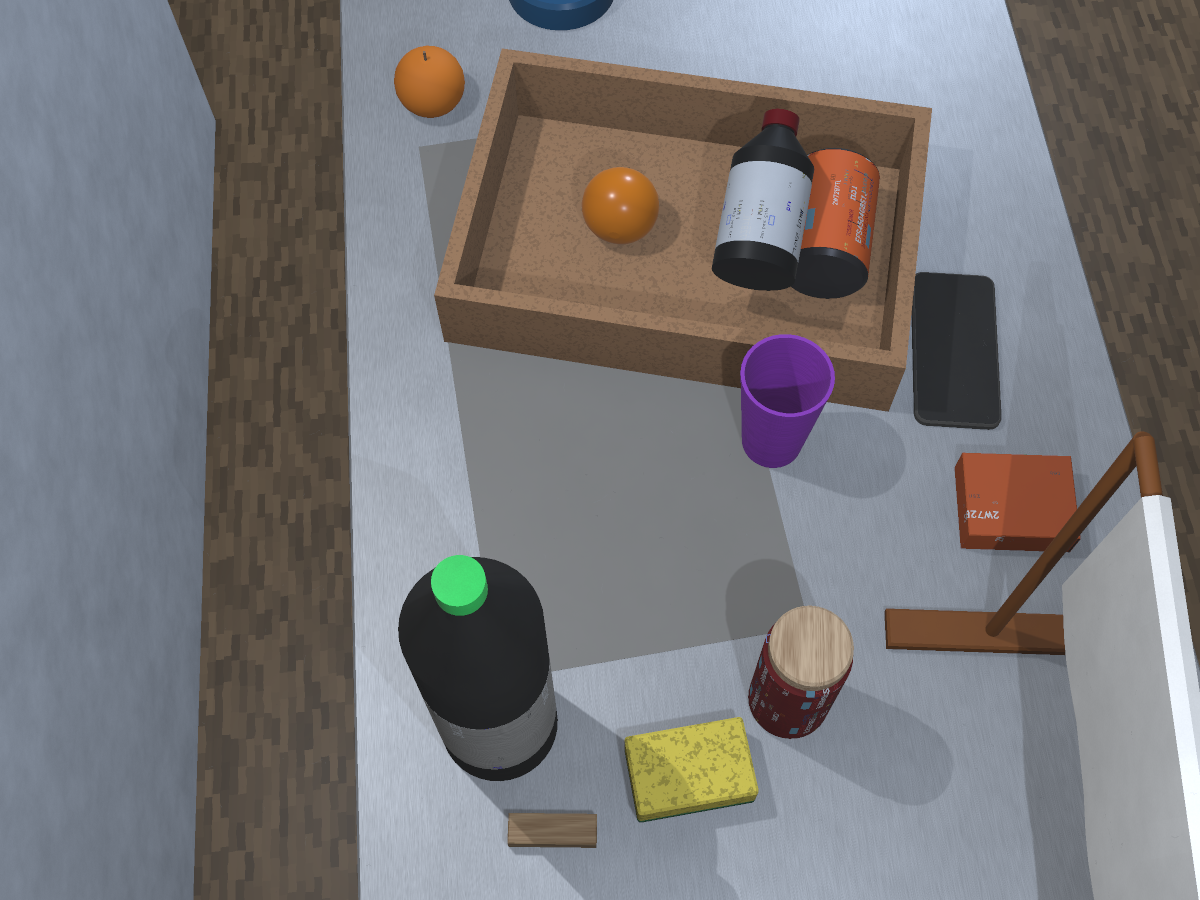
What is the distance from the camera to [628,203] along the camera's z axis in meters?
1.167

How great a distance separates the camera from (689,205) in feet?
4.067

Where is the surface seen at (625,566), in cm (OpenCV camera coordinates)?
(2.0, 9.2, 109.5)

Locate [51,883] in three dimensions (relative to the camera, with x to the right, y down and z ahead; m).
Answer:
(-0.481, 0.380, 1.212)

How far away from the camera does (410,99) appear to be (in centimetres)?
124.9

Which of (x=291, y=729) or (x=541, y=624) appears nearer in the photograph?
(x=541, y=624)

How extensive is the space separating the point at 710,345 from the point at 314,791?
2.905 feet

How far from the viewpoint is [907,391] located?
1161mm

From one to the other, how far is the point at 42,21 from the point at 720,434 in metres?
0.818

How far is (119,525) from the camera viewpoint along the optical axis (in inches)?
58.64

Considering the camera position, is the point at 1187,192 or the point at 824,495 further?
the point at 1187,192

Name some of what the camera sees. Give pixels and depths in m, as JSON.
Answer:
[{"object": "block", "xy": [552, 830], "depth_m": 0.993}, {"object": "phone", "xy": [955, 351], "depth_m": 1.167}]

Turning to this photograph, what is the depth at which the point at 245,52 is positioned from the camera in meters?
2.192

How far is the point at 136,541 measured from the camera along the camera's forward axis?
1.544 meters

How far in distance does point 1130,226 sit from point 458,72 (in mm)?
1201

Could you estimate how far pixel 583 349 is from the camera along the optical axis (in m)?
1.152

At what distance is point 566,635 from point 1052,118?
4.703 ft

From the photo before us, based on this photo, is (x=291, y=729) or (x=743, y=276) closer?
(x=743, y=276)
